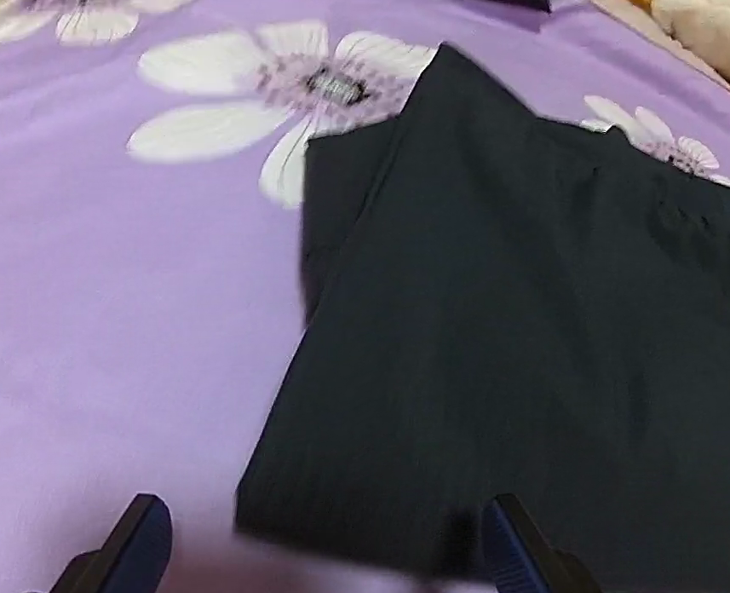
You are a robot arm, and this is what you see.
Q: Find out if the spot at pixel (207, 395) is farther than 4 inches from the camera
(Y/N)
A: Y.
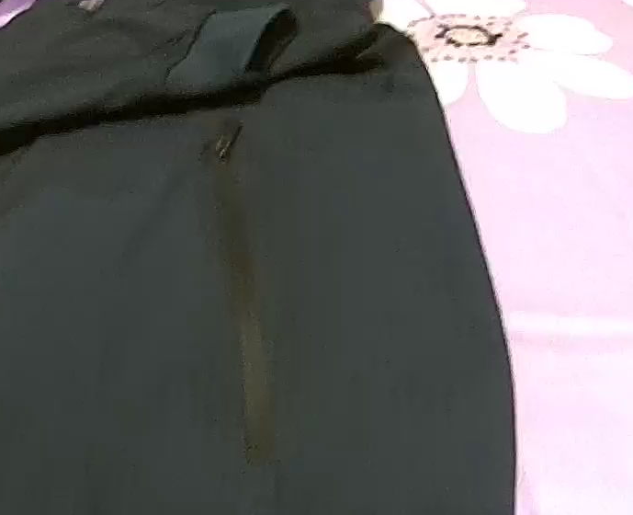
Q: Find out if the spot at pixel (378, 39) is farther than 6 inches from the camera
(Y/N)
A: Y.
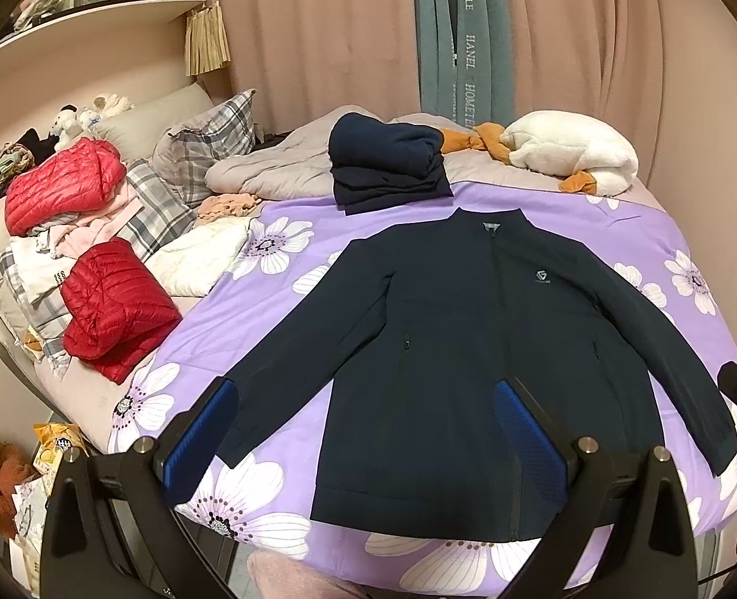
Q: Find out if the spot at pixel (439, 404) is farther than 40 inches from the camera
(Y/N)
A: N.
